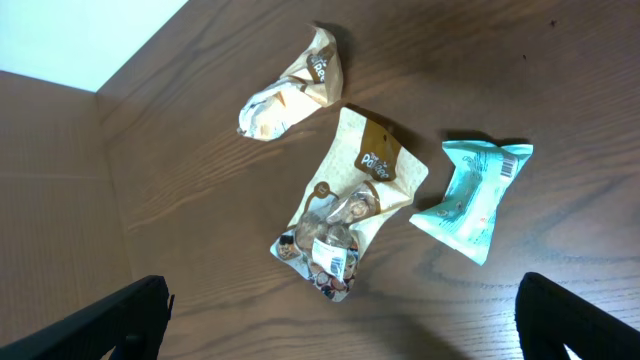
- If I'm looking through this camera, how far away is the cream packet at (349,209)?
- 0.392 m
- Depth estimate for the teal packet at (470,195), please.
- 0.317 m
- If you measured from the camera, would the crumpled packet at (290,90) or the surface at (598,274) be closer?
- the surface at (598,274)
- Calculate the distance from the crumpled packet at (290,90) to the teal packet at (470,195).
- 0.247 m
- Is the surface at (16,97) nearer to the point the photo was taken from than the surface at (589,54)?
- no
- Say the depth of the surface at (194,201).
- 0.577 m
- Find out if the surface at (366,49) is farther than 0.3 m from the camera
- yes
